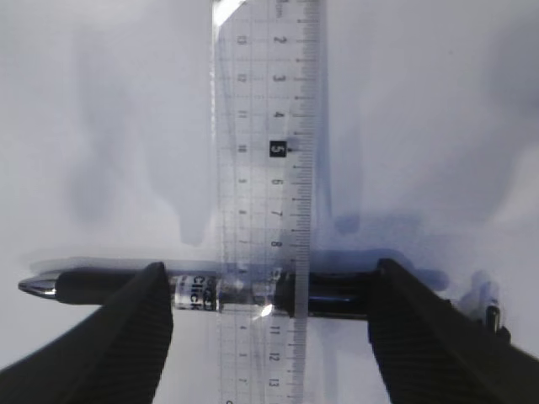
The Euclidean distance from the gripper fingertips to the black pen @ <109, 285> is 5.9 centimetres.
